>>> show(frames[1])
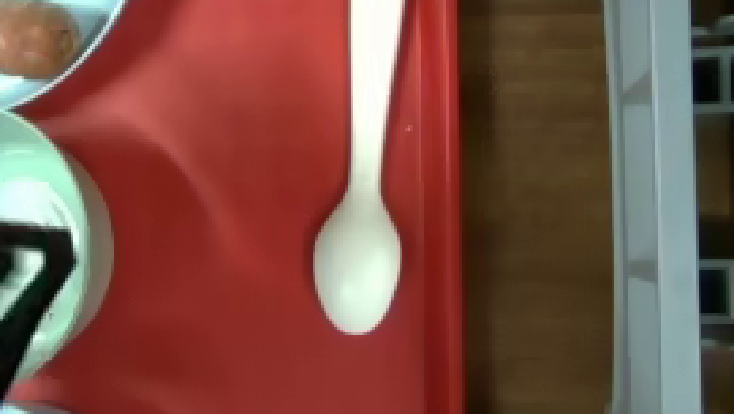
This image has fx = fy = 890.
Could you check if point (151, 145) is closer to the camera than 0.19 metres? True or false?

False

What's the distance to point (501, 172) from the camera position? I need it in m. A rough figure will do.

0.35 metres or so.

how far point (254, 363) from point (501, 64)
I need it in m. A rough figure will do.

0.15 metres

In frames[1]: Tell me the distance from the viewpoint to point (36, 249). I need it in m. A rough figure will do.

Roughly 0.28 metres.

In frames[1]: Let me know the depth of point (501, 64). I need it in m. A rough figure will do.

0.35 metres from the camera.

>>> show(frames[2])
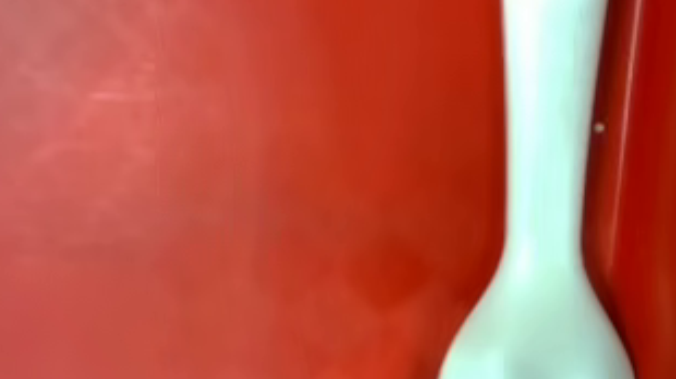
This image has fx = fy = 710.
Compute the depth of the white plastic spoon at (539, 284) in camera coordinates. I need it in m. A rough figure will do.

0.12 metres, roughly.

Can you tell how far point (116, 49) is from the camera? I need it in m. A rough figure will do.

0.13 metres from the camera.

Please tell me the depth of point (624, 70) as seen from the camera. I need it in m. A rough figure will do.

0.11 metres from the camera.

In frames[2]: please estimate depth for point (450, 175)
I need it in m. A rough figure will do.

It's roughly 0.12 metres from the lens.

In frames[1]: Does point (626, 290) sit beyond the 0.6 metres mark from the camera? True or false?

False

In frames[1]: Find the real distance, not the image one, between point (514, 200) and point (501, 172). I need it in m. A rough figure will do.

That's roughly 0.01 metres.

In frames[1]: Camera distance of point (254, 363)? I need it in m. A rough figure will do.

Roughly 0.36 metres from the viewpoint.

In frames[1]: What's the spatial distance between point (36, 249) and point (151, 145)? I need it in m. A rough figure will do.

About 0.10 metres.

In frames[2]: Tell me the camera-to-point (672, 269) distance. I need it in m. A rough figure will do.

Close to 0.11 metres.

